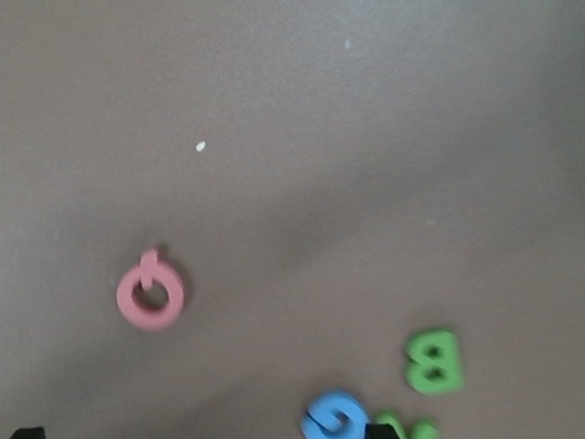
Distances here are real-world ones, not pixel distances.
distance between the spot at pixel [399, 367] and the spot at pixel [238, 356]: 8.3 cm
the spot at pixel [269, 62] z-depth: 25.3 cm
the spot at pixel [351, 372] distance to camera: 27.8 cm
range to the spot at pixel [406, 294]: 27.5 cm
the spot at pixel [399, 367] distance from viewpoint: 28.0 cm
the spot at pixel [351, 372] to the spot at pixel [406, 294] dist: 4.9 cm
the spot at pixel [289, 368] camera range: 27.6 cm
